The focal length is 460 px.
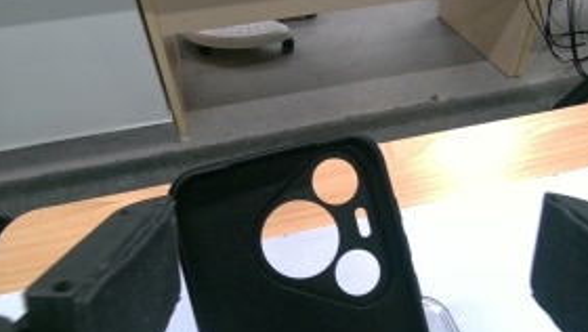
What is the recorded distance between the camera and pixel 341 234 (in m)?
0.17

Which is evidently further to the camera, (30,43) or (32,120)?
(32,120)

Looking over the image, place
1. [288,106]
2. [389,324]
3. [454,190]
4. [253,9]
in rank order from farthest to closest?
[288,106] > [253,9] > [454,190] > [389,324]

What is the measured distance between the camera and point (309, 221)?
0.31 m

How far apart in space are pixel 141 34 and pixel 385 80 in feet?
2.79

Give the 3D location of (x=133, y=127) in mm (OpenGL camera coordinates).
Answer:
(-484, 116, -1403)

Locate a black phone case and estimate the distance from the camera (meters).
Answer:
(316, 299), 0.164 meters

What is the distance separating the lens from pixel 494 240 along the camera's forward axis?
11.20 inches

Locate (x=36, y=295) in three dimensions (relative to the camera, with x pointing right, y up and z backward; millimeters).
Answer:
(-35, -18, -62)

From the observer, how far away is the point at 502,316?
9.59 inches

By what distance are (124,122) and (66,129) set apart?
16.3 centimetres

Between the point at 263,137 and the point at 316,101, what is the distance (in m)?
0.25

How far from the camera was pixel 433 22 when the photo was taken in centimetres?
199.1

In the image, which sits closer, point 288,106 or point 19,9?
point 19,9

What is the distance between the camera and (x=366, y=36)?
1917mm

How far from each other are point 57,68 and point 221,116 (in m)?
0.50

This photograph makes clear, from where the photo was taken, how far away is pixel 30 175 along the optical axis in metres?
1.37

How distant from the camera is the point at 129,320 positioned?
0.241ft
